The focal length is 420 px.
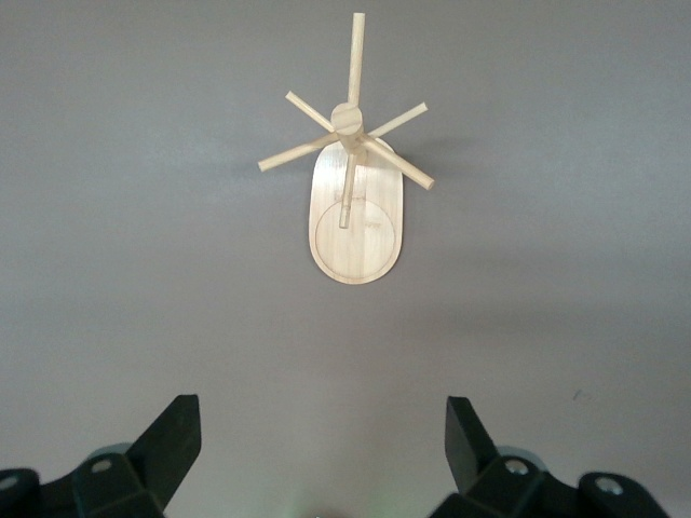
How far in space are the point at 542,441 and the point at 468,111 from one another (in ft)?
1.728

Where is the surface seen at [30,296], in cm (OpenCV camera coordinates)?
(-51.7, 5.3, 67.3)

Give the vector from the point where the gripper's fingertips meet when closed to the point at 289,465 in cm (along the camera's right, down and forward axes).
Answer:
(-8.8, 27.6, 53.2)

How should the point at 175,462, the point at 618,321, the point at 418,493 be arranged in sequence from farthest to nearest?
the point at 418,493 > the point at 618,321 > the point at 175,462

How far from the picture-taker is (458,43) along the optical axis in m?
0.586

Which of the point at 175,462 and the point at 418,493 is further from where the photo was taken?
the point at 418,493

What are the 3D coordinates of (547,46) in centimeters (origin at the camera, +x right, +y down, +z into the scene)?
(27.8, -30.3, 58.0)

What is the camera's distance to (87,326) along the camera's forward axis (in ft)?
2.219

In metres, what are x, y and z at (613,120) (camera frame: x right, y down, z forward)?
(0.376, -0.204, 0.589)

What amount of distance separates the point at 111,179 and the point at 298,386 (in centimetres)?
43.5

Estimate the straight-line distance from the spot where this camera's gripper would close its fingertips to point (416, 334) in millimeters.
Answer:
501

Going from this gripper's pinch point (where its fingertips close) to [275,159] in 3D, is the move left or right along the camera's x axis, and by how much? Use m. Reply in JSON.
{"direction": "left", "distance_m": 0.053}

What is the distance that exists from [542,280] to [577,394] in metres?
0.193

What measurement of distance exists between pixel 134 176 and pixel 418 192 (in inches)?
17.01

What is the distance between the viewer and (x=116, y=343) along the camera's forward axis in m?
0.679

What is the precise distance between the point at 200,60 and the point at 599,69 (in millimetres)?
569

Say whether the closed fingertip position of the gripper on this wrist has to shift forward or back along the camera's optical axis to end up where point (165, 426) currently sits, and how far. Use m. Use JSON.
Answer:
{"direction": "back", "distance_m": 0.040}

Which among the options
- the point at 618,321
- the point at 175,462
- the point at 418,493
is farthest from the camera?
the point at 418,493

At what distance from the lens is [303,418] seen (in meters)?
0.682

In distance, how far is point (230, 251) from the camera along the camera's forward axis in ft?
2.121

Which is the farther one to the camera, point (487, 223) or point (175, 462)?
point (487, 223)

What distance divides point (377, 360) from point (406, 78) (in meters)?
0.425

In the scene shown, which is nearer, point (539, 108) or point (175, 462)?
point (175, 462)

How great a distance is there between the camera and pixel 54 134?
0.633 metres

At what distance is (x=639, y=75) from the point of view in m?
0.579

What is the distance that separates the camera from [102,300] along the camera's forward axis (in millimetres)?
669

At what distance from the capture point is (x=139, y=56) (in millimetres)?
610
